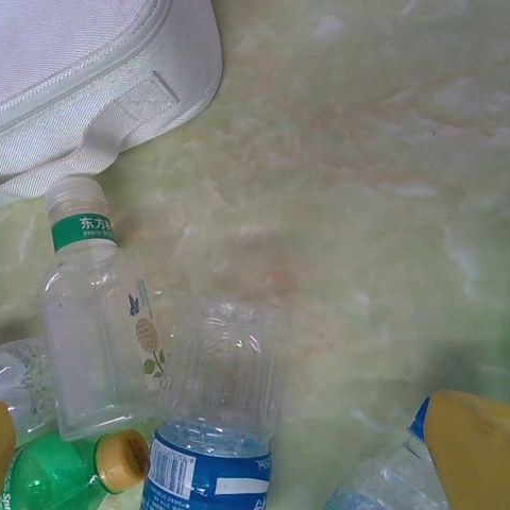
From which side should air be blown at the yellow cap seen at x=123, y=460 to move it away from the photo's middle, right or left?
right
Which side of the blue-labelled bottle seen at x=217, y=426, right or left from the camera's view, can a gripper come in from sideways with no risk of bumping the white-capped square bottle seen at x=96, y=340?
right
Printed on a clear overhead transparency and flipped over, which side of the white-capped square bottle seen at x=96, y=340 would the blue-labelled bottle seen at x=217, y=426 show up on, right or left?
left
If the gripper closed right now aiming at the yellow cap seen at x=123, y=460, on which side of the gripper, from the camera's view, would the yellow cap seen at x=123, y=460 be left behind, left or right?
left
